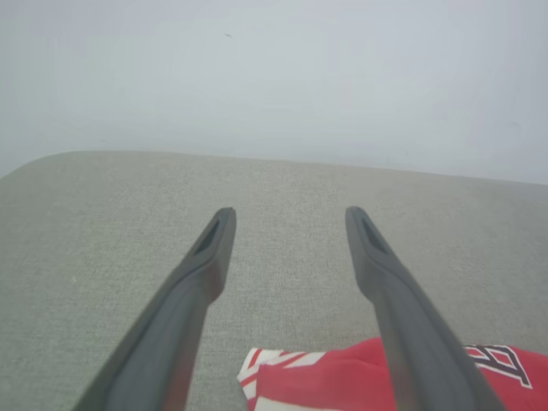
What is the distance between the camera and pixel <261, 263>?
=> Roughly 27.9 cm from the viewpoint.
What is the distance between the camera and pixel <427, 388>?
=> Roughly 5.2 cm from the viewpoint.
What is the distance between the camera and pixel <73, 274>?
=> Roughly 26.0 cm from the viewpoint.
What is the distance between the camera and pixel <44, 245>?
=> Roughly 28.6 cm from the viewpoint.
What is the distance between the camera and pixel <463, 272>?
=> Roughly 28.0 cm from the viewpoint.
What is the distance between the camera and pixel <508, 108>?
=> Roughly 56.7 cm from the viewpoint.
